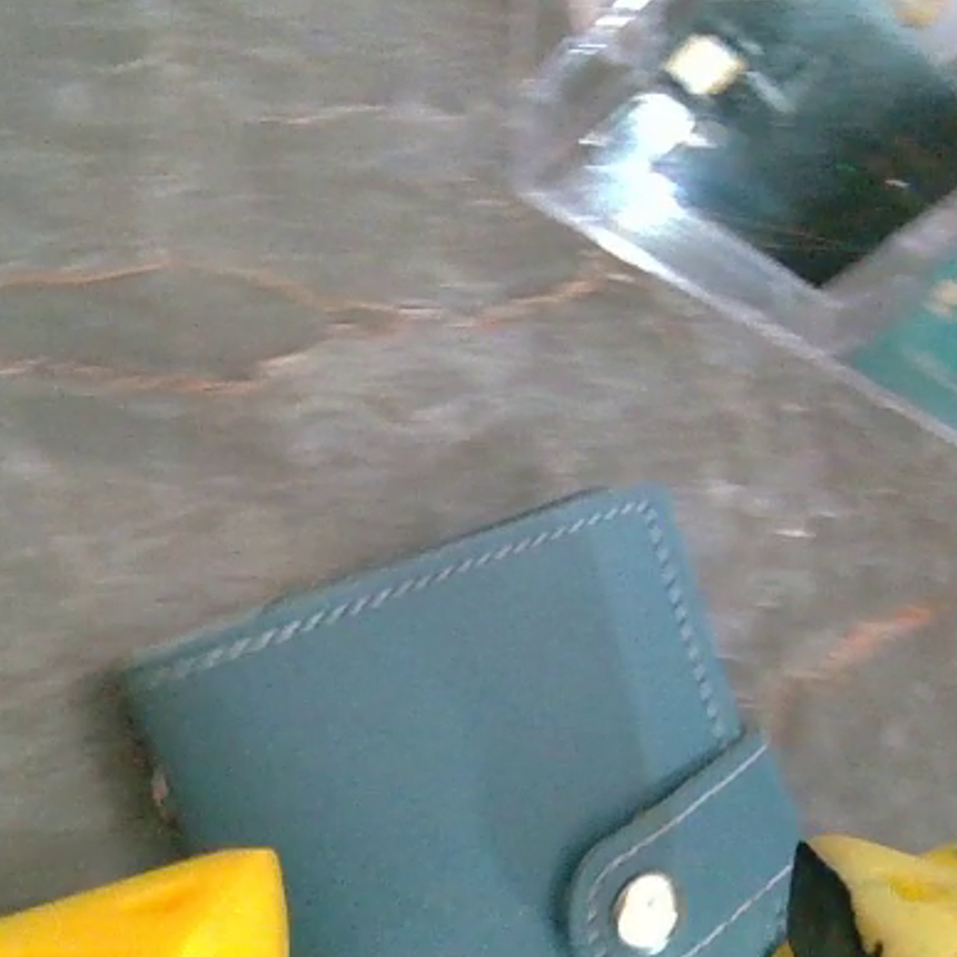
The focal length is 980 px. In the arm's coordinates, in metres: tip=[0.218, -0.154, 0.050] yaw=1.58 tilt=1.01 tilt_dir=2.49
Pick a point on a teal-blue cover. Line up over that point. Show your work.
Teal-blue cover: at (480, 733)
Where the gripper would land: (396, 880)
Error right in the image: about 0.010 m
Error up in the image: about 0.016 m
Image right, in the arm's axes = (cos(yaw), sin(yaw)) = (cos(1.58), sin(1.58)) = (-0.009, 1.000)
Image up, in the arm's axes = (-sin(yaw), cos(yaw)) = (-1.000, -0.009)
Move = error right * image right + error up * image up = 0.010 * (-0.009, 1.000) + 0.016 * (-1.000, -0.009) = (-0.016, 0.010) m
New position = tip + move = (0.218, -0.154) + (-0.016, 0.010) = (0.202, -0.144) m
Length of the move = sqrt((-0.016)^2 + 0.010^2) = 0.019 m
Lined up to begin with (within 0.02 m)? 0.019 < 0.02, so yes
